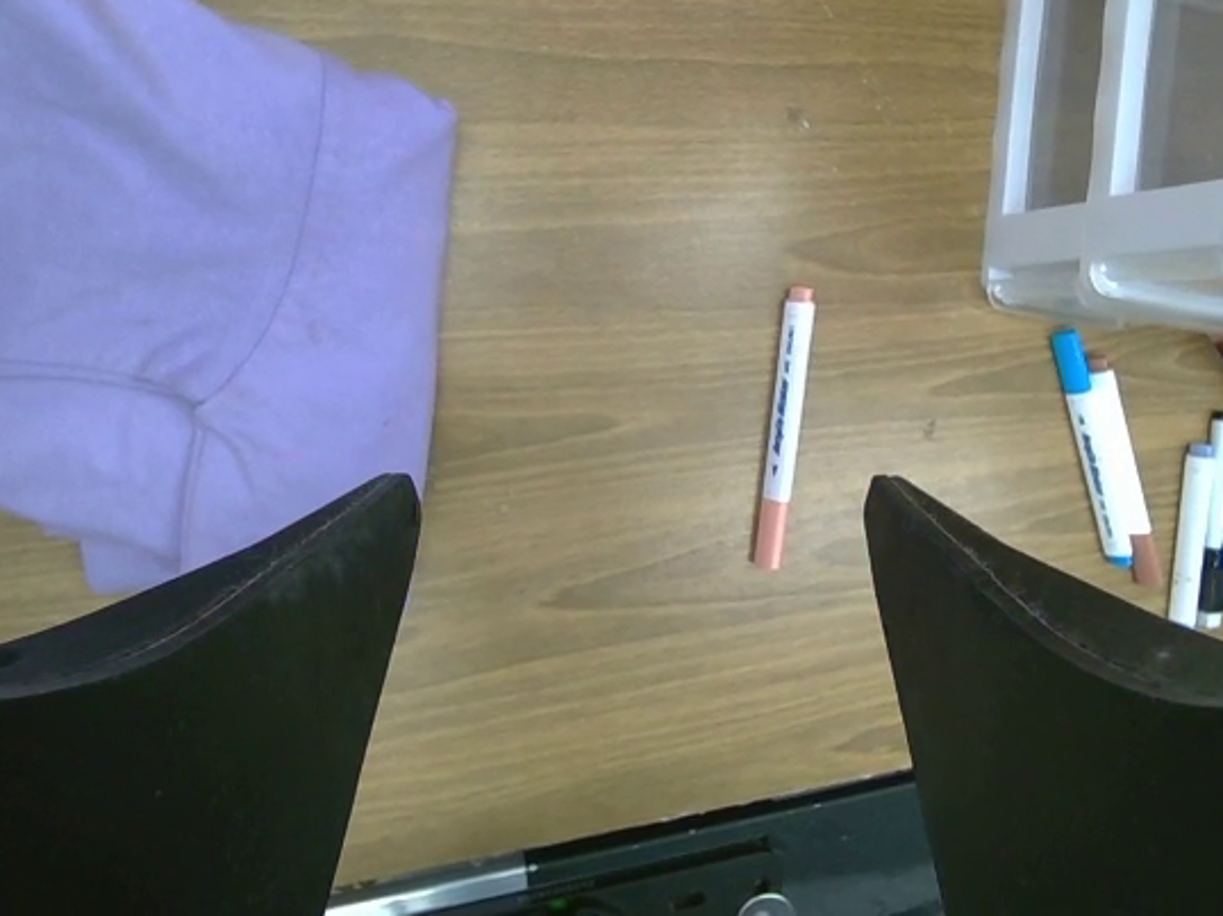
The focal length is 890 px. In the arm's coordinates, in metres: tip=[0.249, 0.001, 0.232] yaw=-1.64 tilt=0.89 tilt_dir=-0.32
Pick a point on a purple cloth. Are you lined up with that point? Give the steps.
Purple cloth: at (198, 210)
Going straight down, the gripper lands at: (504, 416)
Error right in the picture ≈ -0.103 m
Error up in the picture ≈ 0.071 m
Picture right, in the arm's axes = (cos(yaw), sin(yaw)) = (cos(-1.64), sin(-1.64)) = (-0.069, -0.998)
Picture up, in the arm's axes = (-sin(yaw), cos(yaw)) = (0.998, -0.069)
Move = error right · picture right + error up · picture up = -0.103 · (-0.069, -0.998) + 0.071 · (0.998, -0.069) = (0.078, 0.098) m
Goal = tip + move = (0.249, 0.001) + (0.078, 0.098) = (0.327, 0.099) m
Distance to move = √(0.078² + 0.098²) = 0.125 m
Lined up (within 0.02 m)? 0.125 ≥ 0.02, so no
